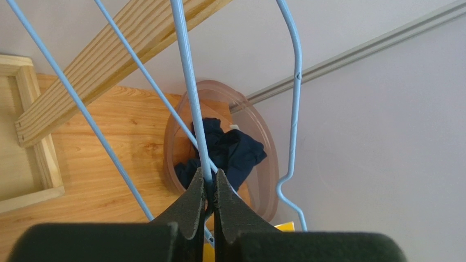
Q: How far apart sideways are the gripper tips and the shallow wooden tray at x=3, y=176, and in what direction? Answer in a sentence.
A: That's 324 millimeters left.
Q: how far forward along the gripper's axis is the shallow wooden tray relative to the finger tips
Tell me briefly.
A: The shallow wooden tray: 136 millimeters.
